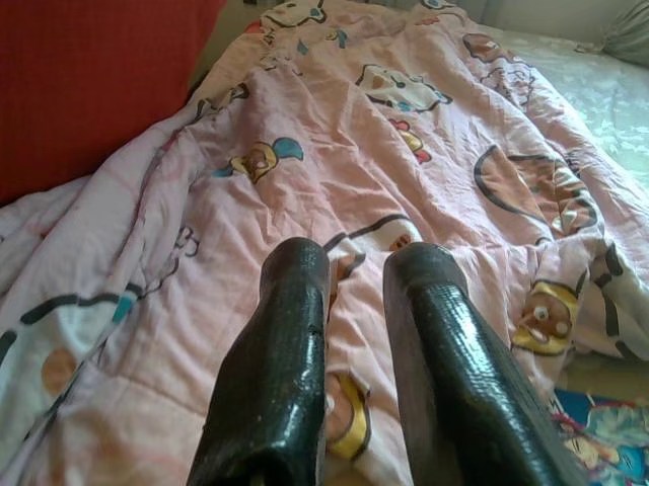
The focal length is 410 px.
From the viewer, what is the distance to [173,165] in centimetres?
51.7

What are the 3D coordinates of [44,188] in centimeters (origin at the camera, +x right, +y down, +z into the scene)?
(-31.2, -6.1, 44.3)

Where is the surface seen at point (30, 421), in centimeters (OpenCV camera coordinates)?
(-22.2, 13.2, 30.1)

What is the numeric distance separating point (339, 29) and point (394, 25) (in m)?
0.177

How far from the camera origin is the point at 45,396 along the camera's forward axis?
12.19 inches

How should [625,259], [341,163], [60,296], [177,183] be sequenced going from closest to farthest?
[60,296]
[625,259]
[177,183]
[341,163]

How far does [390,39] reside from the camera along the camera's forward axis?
3.302 feet

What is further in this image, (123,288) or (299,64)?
(299,64)

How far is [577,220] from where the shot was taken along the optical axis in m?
0.578

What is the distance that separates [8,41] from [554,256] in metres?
0.507

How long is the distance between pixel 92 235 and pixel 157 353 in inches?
5.32

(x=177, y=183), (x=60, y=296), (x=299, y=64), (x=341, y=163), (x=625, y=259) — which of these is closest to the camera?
(x=60, y=296)

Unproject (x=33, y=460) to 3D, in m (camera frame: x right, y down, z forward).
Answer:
(-0.224, 0.164, 0.308)

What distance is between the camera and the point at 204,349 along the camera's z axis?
37.1 centimetres

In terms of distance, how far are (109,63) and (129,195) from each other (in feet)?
0.457

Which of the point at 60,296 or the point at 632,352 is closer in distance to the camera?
the point at 60,296

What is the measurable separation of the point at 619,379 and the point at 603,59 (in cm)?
113.5

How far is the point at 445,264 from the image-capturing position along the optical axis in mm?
87

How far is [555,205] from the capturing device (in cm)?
61.3

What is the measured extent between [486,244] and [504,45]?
94.2 centimetres

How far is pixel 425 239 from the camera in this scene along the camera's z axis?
0.522 meters

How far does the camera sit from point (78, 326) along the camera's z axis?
339 millimetres

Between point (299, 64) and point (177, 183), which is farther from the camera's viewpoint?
point (299, 64)
